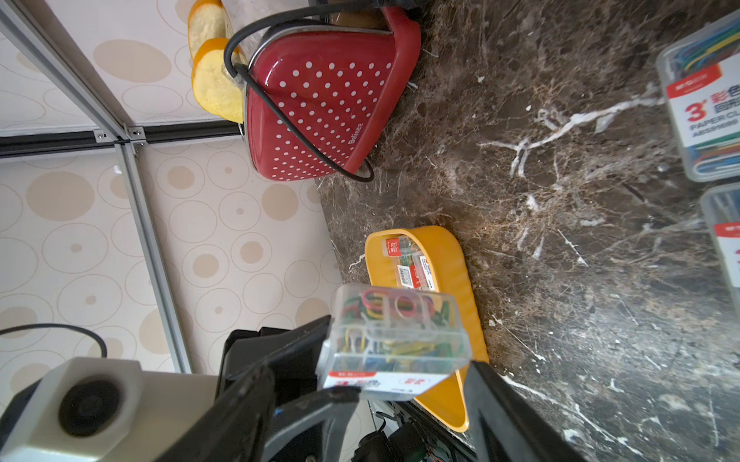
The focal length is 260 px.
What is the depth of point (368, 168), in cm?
45.3
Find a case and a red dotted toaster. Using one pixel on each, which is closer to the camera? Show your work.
Case: at (392, 340), depth: about 9.2 cm
Red dotted toaster: at (328, 107), depth: about 31.0 cm
Compare the depths: 9.2 < 31.0
Closer to the camera: case
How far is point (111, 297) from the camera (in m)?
0.577
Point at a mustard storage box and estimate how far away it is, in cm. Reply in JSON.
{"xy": [452, 256], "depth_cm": 30.5}
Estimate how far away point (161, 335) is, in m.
0.608
